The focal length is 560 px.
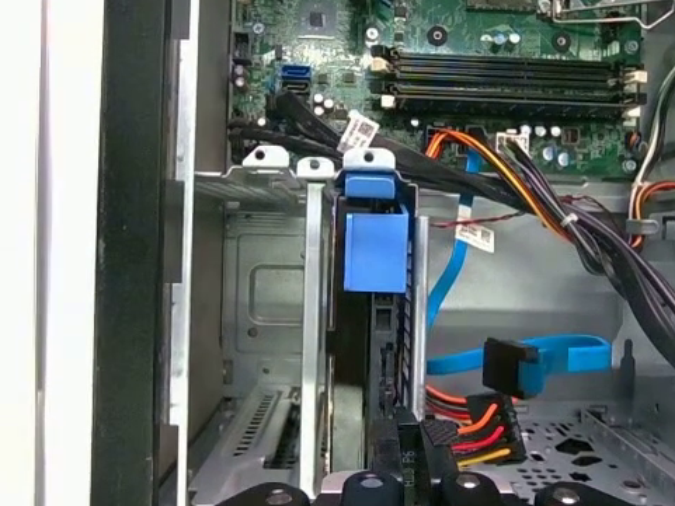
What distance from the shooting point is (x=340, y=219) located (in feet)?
0.621

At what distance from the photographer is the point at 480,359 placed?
242mm

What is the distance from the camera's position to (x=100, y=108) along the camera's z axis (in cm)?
17.1

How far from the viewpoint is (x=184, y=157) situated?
0.177 m

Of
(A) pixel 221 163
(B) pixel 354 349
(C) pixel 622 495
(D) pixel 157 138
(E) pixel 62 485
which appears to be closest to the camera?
(D) pixel 157 138

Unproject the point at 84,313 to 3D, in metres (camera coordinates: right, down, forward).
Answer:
(-0.155, 0.037, 0.353)

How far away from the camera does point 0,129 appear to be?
351mm

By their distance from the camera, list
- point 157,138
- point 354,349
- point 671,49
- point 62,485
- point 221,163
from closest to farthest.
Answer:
point 157,138 → point 354,349 → point 221,163 → point 671,49 → point 62,485

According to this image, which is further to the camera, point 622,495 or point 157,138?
point 622,495

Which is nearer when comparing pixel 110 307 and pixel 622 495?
pixel 110 307

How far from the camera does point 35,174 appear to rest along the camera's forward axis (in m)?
0.352

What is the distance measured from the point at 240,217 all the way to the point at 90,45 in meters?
0.143

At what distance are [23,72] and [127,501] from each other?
288 millimetres

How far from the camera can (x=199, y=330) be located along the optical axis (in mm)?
281

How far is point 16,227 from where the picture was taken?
1.158 feet

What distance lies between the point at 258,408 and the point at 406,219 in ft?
0.533

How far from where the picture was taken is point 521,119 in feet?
1.041

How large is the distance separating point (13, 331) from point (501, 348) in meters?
0.295

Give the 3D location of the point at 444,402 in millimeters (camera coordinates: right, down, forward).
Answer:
(45, 63, 232)

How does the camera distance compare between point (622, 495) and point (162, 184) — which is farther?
point (622, 495)

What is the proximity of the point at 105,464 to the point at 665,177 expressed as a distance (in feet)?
1.091

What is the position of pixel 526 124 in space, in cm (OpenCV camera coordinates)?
(11.1, -7.5, 31.6)

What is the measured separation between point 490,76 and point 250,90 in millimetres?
140
